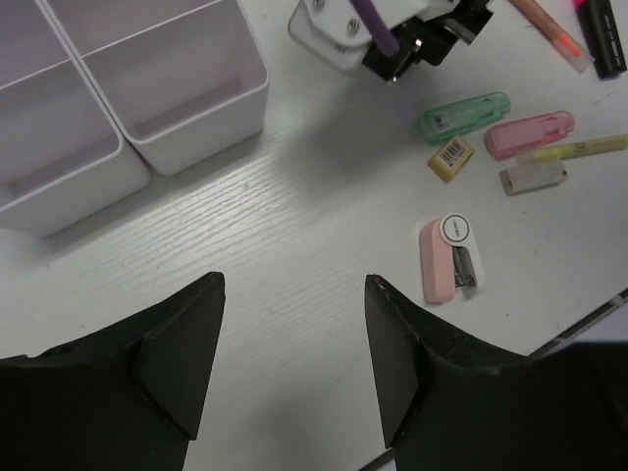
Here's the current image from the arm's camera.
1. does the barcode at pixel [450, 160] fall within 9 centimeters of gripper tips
no
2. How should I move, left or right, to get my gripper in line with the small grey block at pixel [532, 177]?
right
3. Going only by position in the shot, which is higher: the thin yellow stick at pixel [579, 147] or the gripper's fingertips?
the thin yellow stick at pixel [579, 147]
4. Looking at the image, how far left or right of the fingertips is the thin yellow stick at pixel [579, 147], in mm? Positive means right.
244
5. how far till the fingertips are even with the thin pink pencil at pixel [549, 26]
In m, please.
0.293
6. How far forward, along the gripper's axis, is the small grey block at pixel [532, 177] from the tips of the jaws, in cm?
16.4
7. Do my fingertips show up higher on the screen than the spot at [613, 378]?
yes
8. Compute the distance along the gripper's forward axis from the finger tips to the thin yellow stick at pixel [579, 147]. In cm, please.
19.4
